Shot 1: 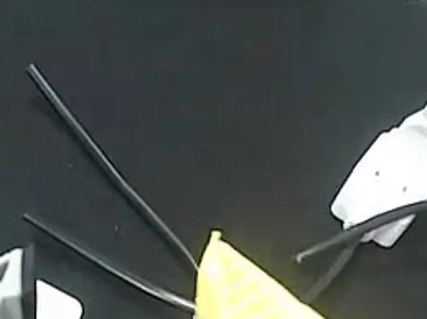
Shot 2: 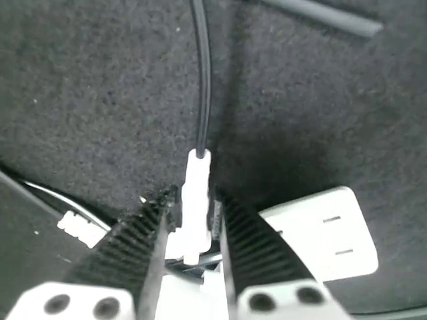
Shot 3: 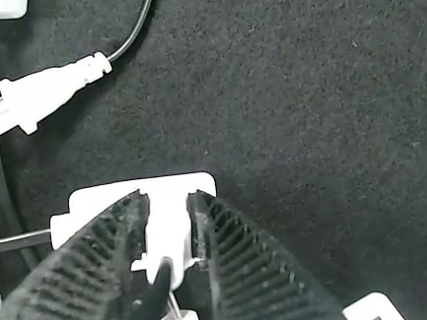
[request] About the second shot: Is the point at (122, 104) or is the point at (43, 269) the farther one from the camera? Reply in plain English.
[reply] The point at (43, 269).
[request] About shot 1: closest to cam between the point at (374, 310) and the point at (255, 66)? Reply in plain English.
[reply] The point at (374, 310) is nearer.
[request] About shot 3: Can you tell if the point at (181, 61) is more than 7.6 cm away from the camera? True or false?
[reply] True
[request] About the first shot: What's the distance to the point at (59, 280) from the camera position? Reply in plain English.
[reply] That's 25.8 cm.
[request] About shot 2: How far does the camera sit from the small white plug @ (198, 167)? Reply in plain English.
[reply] Roughly 11.6 cm.
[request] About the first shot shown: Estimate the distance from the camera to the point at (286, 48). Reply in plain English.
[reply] Maybe 39.8 cm.
